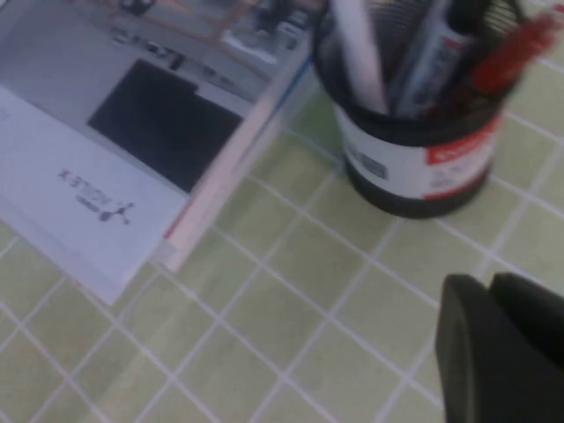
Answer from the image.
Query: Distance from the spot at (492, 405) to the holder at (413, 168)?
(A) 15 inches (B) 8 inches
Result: (B) 8 inches
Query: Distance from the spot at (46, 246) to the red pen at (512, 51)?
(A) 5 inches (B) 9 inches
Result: (B) 9 inches
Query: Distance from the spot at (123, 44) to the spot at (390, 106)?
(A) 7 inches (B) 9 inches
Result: (A) 7 inches
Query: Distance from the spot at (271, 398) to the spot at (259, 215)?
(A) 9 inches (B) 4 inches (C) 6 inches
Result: (B) 4 inches
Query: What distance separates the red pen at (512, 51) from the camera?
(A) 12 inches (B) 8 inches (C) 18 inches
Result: (B) 8 inches
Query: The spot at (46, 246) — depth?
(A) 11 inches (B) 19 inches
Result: (A) 11 inches
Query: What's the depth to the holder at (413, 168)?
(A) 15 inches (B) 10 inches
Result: (B) 10 inches
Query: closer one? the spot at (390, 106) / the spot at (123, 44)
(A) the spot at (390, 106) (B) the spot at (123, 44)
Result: (A) the spot at (390, 106)
